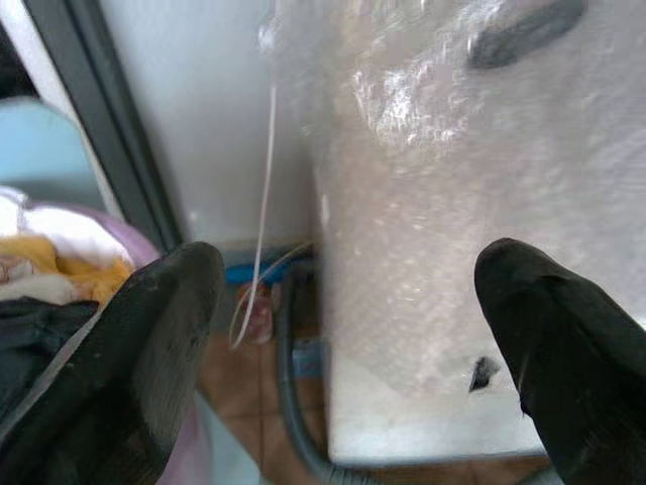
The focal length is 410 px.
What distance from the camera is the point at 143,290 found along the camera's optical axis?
0.07 metres

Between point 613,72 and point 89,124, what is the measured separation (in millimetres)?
744

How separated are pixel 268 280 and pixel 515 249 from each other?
2.714 ft

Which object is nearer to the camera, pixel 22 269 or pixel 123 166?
pixel 22 269

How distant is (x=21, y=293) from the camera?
29.8cm

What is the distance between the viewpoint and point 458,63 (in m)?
0.20

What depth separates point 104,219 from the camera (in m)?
0.35

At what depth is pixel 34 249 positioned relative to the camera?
0.34 m

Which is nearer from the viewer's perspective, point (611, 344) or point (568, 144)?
point (611, 344)

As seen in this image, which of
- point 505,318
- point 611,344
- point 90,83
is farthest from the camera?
point 90,83

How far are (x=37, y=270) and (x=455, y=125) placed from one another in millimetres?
333

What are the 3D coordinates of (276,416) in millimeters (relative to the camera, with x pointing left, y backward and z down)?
(104, -844, 360)

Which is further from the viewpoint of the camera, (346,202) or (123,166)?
(123,166)

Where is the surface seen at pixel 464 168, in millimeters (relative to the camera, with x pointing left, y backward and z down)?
(-78, -233, -42)

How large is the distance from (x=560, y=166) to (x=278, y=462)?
2.574ft

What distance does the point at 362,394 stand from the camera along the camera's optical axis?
46.3 centimetres

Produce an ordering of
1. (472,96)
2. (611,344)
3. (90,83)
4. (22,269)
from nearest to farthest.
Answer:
(611,344)
(472,96)
(22,269)
(90,83)

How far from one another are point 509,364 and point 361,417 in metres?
0.49

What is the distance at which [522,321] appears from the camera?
0.08m

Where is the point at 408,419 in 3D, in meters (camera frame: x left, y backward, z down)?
(-0.108, -0.544, 0.236)

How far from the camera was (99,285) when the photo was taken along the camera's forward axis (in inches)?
12.70

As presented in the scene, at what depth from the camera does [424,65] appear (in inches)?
7.88
